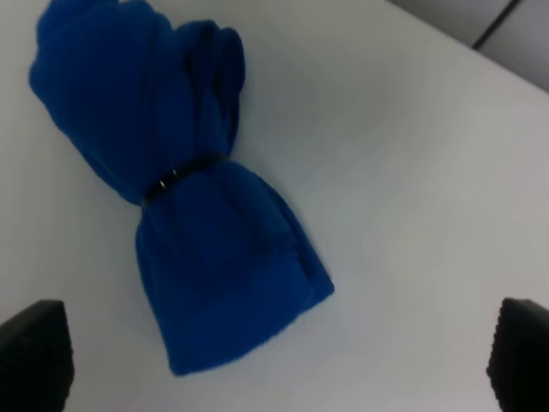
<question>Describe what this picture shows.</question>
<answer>A bundle of blue fabric cinched in the middle with a thin dark band lies on a pale surface, with black gripper fingertips at the lower left and right edges.</answer>
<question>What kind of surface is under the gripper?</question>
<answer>It is a plain, smooth, whitish surface.</answer>
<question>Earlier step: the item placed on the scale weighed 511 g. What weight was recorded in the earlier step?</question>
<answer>511 g</answer>
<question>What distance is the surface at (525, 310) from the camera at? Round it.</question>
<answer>Approx. 11 centimetres</answer>
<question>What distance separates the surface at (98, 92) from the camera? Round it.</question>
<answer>Approx. 21 centimetres</answer>
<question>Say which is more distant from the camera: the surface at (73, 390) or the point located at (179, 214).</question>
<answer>The surface at (73, 390)</answer>
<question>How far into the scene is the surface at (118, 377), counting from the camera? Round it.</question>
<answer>Approx. 23 centimetres</answer>
